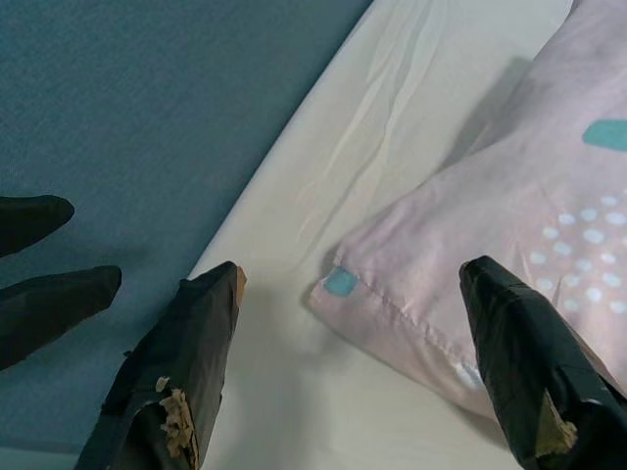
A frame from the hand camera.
From this vantage point, how far off is pixel (517, 30)? A rough figure will do. Don't use digits.
Answer:
fifty-three centimetres
Say how far pixel (402, 433) is from pixel (517, 30). A rough figure will do. Don't use digits.
Answer:
fifty-two centimetres
Camera-to-pixel (251, 205) range? A rough figure will do. Don't use digits.
Answer:
forty-five centimetres
Find the distance between pixel (155, 146) and the camera. A rough figure will do. Don't use digits.
Answer:
thirty-five centimetres
What depth would a depth sensor at the camera report for pixel (45, 221)? A rough figure will do. Don't use digits.
Answer:
nineteen centimetres
please estimate depth for pixel (321, 72)
A rough figure will do. Don't use digits.
Answer:
fifty-six centimetres
What's the camera's distance to pixel (44, 288)? A rough figure will do. Don't use digits.
Answer:
fourteen centimetres
What depth does the camera see pixel (402, 433) at? A rough figure will do. Don't use digits.
Answer:
twenty-nine centimetres
